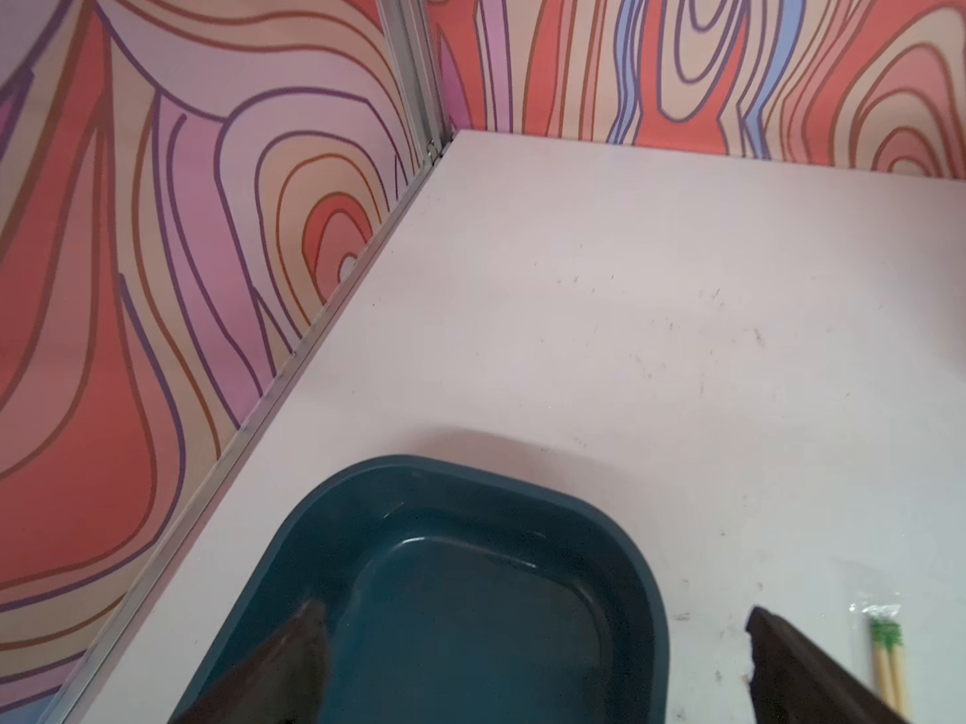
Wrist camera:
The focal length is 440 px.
1. Gripper needs to go left or right to reach the storage box near column 647, row 590?
Right.
2. How far ahead along the tool axis is the storage box near column 647, row 590 from the TCP?
5.3 centimetres.
